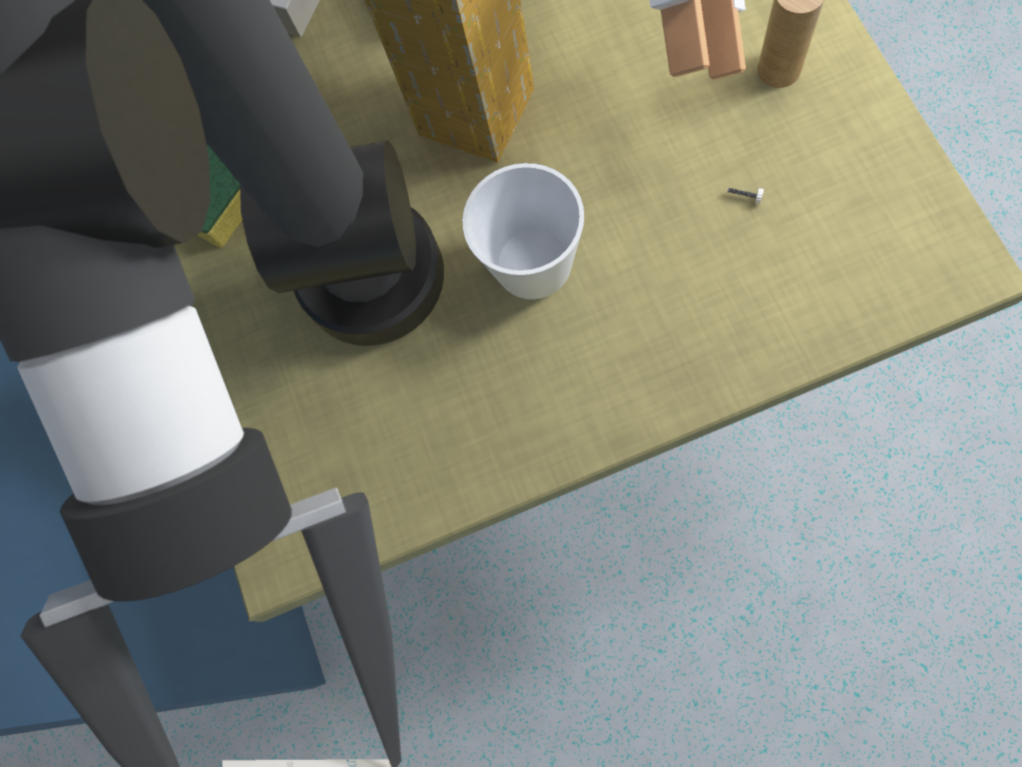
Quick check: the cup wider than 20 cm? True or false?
False

